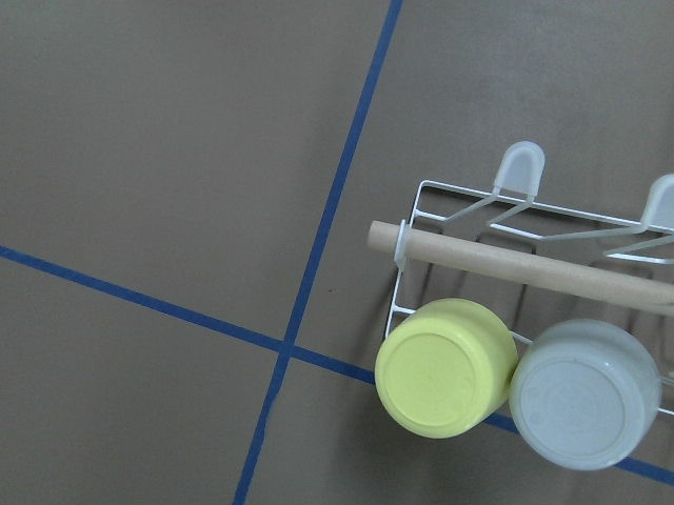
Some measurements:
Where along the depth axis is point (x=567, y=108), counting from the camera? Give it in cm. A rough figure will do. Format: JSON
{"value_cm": 39}
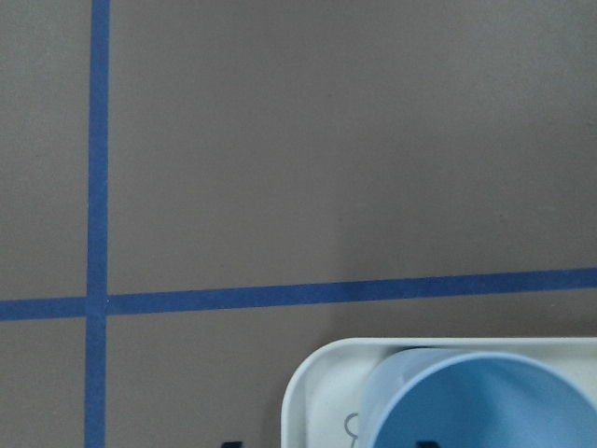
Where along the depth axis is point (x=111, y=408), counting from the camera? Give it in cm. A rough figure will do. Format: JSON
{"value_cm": 21}
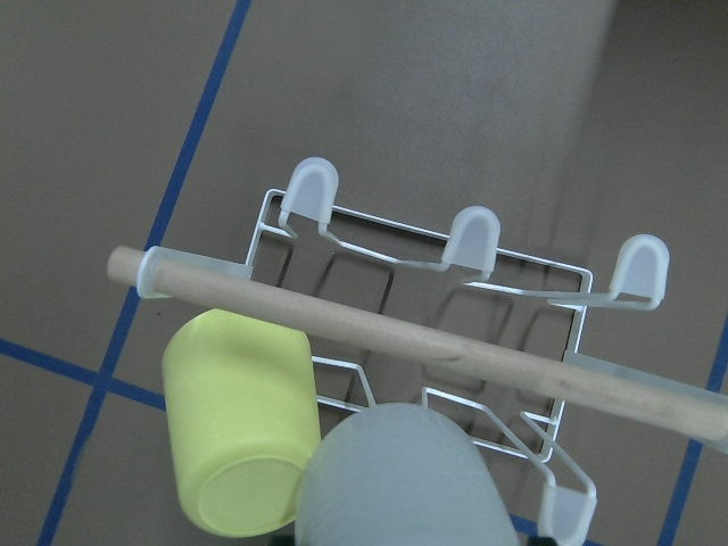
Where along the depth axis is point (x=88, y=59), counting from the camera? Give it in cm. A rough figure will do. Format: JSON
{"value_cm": 38}
